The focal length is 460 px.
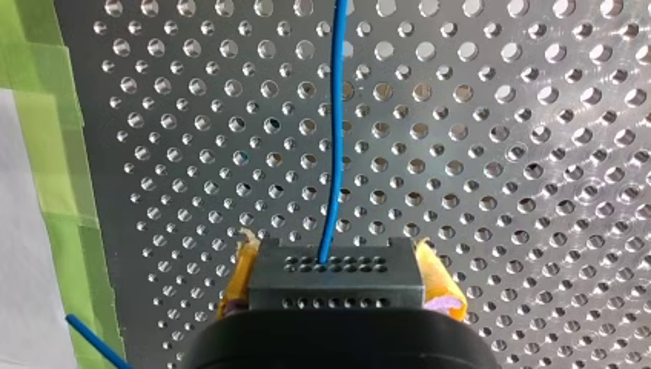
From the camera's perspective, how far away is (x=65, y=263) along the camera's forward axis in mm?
324

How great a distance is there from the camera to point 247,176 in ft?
0.89

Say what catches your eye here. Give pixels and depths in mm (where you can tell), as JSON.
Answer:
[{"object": "black connector", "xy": [338, 285], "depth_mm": 101}, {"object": "blue cable", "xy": [338, 131]}]

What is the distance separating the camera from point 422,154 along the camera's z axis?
250mm

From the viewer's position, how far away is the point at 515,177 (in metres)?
0.25

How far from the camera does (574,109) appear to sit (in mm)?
229

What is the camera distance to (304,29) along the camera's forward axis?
0.759ft

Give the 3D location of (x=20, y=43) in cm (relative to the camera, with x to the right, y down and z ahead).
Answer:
(-17.1, -8.5, 25.7)

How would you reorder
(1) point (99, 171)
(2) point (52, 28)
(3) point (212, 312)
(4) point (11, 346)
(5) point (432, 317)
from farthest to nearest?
(4) point (11, 346) > (3) point (212, 312) > (1) point (99, 171) > (2) point (52, 28) > (5) point (432, 317)

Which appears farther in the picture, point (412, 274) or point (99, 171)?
point (99, 171)

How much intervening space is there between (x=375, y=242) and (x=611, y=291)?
0.457 ft

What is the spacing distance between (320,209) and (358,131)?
5.4 cm

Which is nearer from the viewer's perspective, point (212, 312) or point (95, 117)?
point (95, 117)

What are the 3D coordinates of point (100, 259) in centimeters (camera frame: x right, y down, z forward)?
(-15.5, 4.2, 31.8)

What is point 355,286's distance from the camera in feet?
0.33

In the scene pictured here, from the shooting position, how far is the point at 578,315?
281 millimetres

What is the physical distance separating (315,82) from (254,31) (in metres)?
0.04

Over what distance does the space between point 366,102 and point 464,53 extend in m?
0.05
